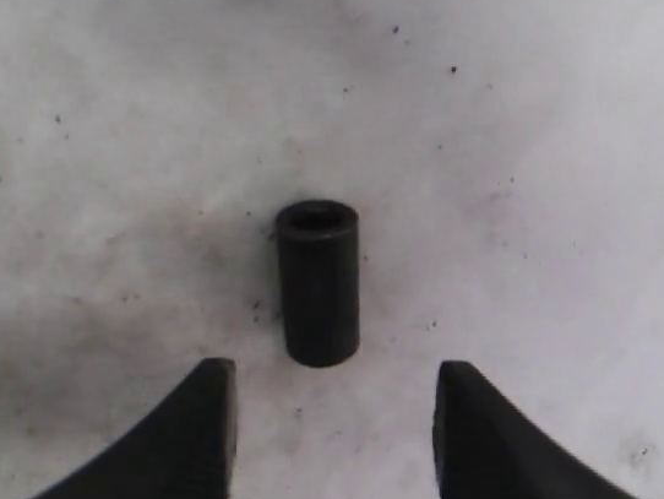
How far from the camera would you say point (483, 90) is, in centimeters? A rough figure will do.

15 cm from the camera.

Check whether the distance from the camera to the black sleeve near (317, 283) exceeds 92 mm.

yes

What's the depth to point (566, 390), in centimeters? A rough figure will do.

Around 22 cm.

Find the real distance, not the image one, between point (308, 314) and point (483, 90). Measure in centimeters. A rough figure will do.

About 7 cm, straight-line.

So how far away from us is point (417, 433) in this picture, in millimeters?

190 mm or so.

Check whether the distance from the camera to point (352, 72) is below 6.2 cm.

no

